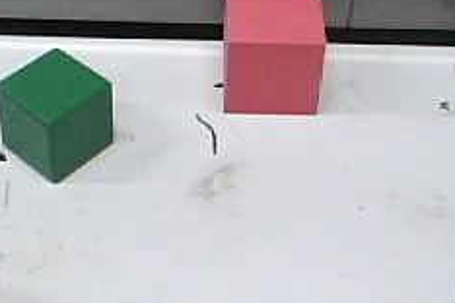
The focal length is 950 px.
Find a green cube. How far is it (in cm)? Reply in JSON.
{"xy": [55, 107], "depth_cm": 52.9}
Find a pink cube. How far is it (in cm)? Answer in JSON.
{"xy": [275, 20], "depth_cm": 57.6}
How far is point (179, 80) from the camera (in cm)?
62.0
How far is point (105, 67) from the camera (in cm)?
62.7
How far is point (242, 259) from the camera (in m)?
0.515
